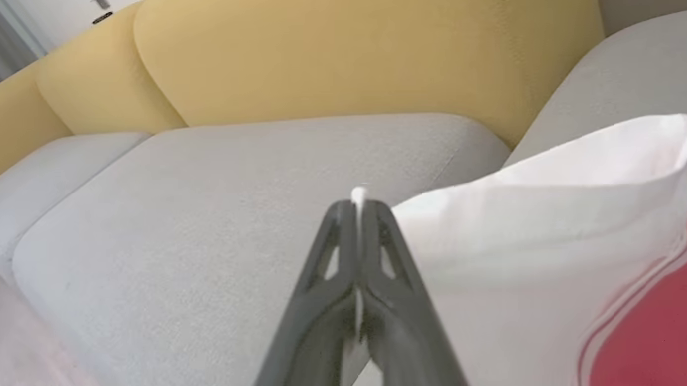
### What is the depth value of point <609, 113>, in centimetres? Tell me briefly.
The range from the camera to point <609, 113> is 47.4 centimetres.

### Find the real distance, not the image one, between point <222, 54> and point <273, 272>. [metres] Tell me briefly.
The segment joining point <222, 54> and point <273, 272> has a length of 0.682 metres.

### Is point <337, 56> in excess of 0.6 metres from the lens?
Yes

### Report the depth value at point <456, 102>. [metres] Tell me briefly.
In camera coordinates, point <456, 102> has a depth of 0.738 metres.

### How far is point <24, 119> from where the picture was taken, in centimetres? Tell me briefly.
The z-distance from the camera to point <24, 119> is 221.5 centimetres.

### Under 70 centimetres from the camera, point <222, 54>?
No

